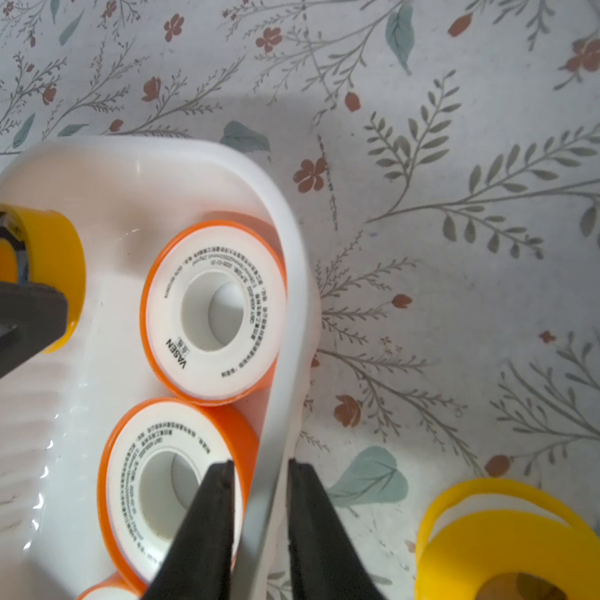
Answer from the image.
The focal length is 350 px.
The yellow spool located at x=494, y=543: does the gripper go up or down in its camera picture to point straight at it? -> Down.
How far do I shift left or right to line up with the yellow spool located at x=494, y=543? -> Right 6.6 cm.
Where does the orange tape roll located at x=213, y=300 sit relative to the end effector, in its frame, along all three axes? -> Left 2.2 cm, up 1.0 cm, forward 8.0 cm.
